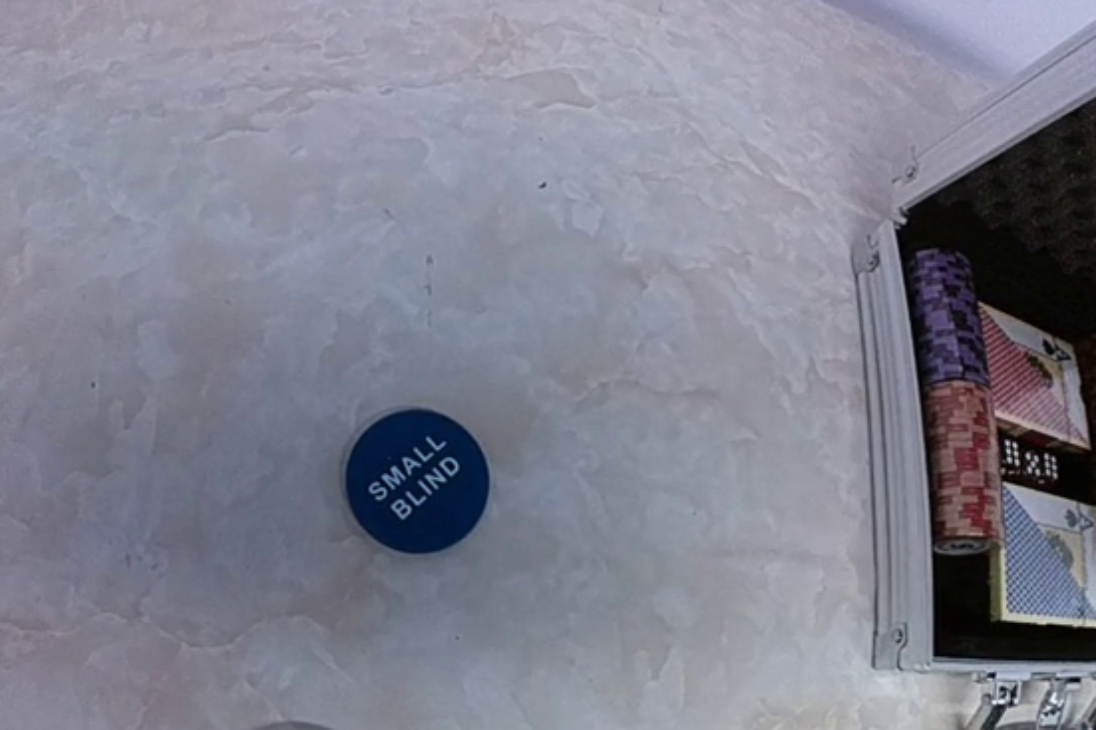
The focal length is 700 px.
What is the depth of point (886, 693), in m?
0.259
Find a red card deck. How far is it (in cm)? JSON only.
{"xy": [1023, 372], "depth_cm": 30.5}
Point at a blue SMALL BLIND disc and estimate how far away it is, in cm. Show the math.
Position in the image: (416, 480)
Endpoints: (416, 408), (416, 553)
Apparent size = 553 − 408 = 145 px
Real size ≈ 5.0 cm
Distance = focal length × real size / apparent size = 700 × 5.0 / 145 = 24.1 cm
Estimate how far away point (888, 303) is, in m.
0.291
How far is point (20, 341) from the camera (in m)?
0.204
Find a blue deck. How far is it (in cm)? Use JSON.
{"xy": [1045, 557], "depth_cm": 27.4}
